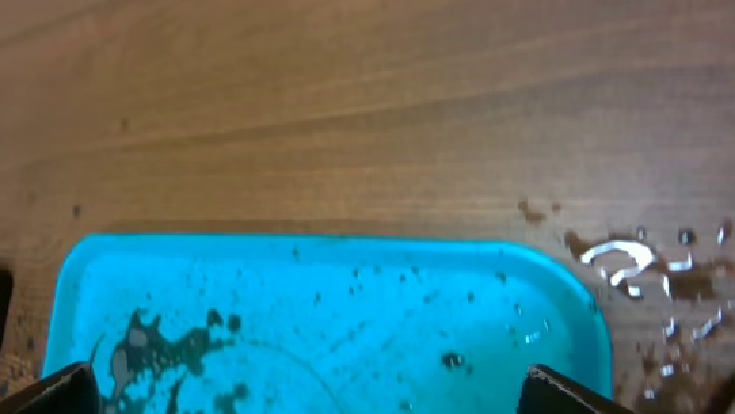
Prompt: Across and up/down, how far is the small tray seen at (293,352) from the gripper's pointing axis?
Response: Left by 0.9 centimetres, then down by 11.5 centimetres.

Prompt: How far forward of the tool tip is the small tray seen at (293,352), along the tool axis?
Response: 14.6 centimetres.

